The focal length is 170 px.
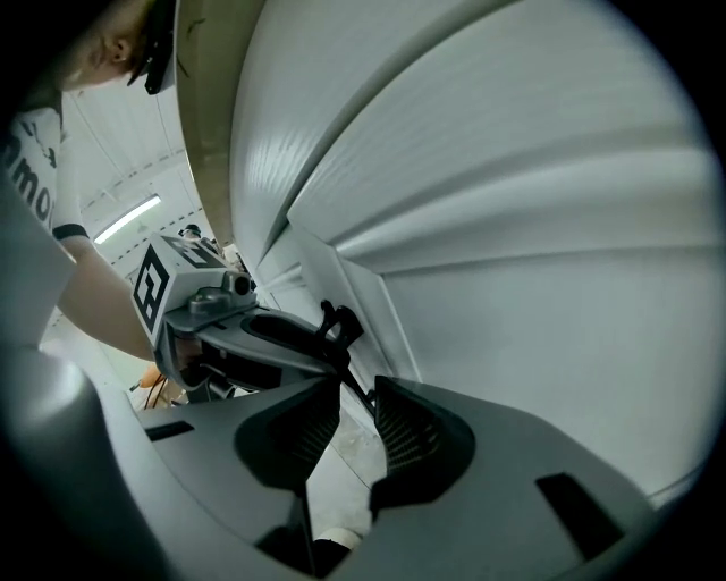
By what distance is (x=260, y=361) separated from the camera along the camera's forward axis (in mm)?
94

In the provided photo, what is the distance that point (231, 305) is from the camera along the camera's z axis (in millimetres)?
135

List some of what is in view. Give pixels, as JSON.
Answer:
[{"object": "cabinet door", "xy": [533, 330]}]

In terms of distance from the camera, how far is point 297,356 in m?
0.104

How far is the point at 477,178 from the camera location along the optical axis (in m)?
0.028

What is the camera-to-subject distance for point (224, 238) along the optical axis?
0.293m

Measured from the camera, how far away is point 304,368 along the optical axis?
0.098m

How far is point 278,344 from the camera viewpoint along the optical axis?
0.109 meters
